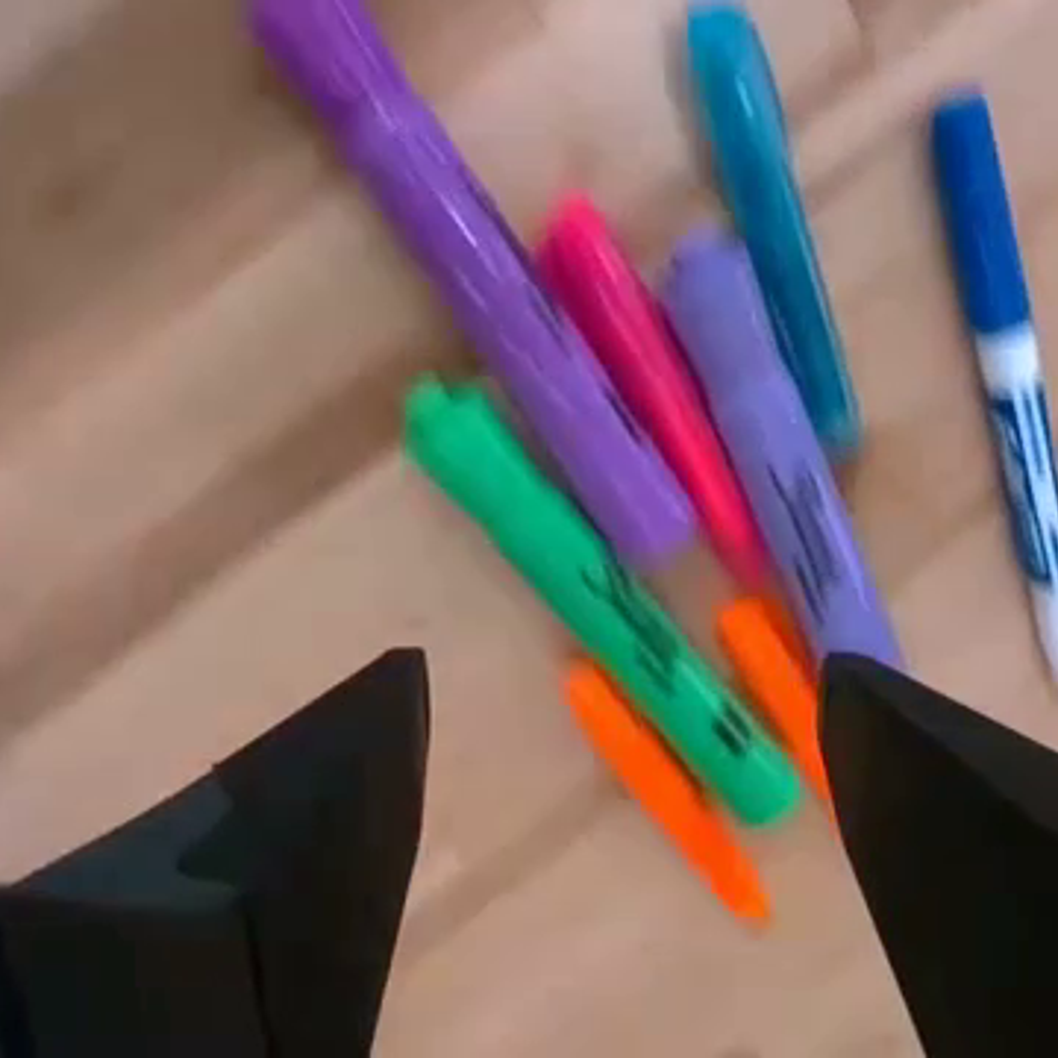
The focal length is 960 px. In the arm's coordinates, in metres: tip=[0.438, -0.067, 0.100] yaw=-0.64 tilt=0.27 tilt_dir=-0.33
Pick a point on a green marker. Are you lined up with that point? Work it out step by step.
Green marker: at (459, 439)
Where the gripper would land: (507, 535)
Error right in the picture ≈ -0.009 m
Error up in the picture ≈ 0.020 m
Picture right, in the arm's axes = (cos(yaw), sin(yaw)) = (cos(-0.64), sin(-0.64)) = (0.802, -0.597)
Picture up, in the arm's axes = (-sin(yaw), cos(yaw)) = (0.597, 0.802)
Move = error right × picture right + error up × picture up = -0.009 × (0.802, -0.597) + 0.020 × (0.597, 0.802) = (0.005, 0.021) m
Target = tip + move = (0.438, -0.067) + (0.005, 0.021) = (0.443, -0.046) m
Distance to move = √(0.005² + 0.021²) = 0.022 m
Lined up (within 0.02 m)? 0.022 ≥ 0.02, so no
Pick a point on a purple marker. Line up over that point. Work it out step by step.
Purple marker: at (542, 351)
Where the gripper would land: (507, 535)
Error right in the picture ≈ 0.007 m
Error up in the picture ≈ 0.035 m
Picture right, in the arm's axes = (cos(yaw), sin(yaw)) = (cos(-0.64), sin(-0.64)) = (0.802, -0.597)
Picture up, in the arm's axes = (-sin(yaw), cos(yaw)) = (0.597, 0.802)
Move = error right × picture right + error up × picture up = 0.007 × (0.802, -0.597) + 0.035 × (0.597, 0.802) = (0.027, 0.024) m
Target = tip + move = (0.438, -0.067) + (0.027, 0.024) = (0.465, -0.043) m
Distance to move = √(0.027² + 0.024²) = 0.036 m
Already lined up (within 0.02 m)? 0.036 ≥ 0.02, so no
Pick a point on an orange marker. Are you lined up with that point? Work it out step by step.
Orange marker: at (627, 745)
Where the gripper would land: (507, 535)
Error right in the picture ≈ 0.028 m
Error up in the picture ≈ -0.050 m
Picture right, in the arm's axes = (cos(yaw), sin(yaw)) = (cos(-0.64), sin(-0.64)) = (0.802, -0.597)
Picture up, in the arm's axes = (-sin(yaw), cos(yaw)) = (0.597, 0.802)
Move = error right × picture right + error up × picture up = 0.028 × (0.802, -0.597) + (-0.050) × (0.597, 0.802) = (-0.007, -0.057) m
Target = tip + move = (0.438, -0.067) + (-0.007, -0.057) = (0.431, -0.124) m
Distance to move = √((-0.007)² + (-0.057)²) = 0.057 m
Lined up (within 0.02 m)? 0.057 ≥ 0.02, so no
